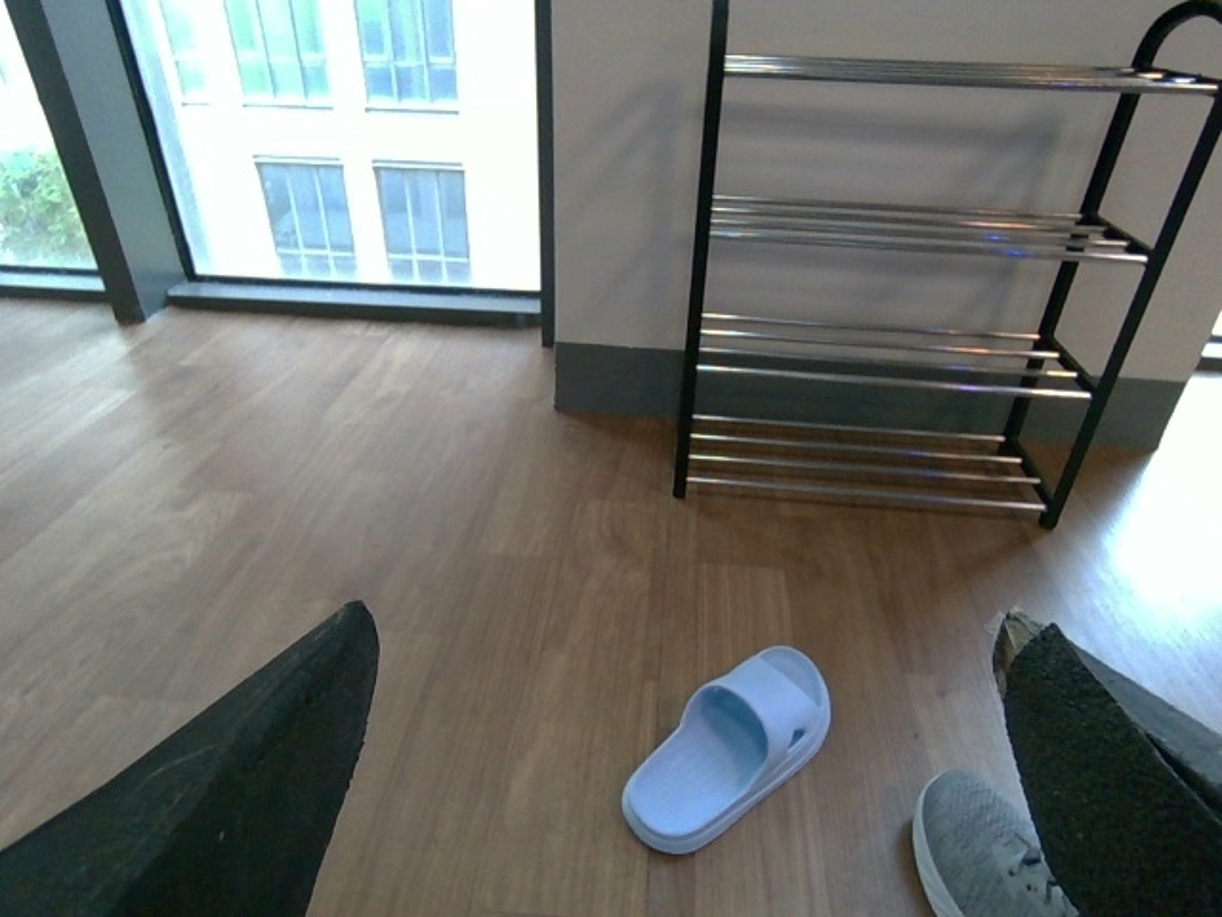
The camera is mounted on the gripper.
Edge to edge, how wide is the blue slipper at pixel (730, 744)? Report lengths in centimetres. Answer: about 9.7 cm
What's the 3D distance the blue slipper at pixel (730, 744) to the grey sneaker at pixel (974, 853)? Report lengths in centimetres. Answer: about 19.6 cm
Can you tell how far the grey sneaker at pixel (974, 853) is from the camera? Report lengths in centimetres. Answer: about 56.0 cm
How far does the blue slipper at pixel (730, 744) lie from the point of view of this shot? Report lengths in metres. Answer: about 0.649 m
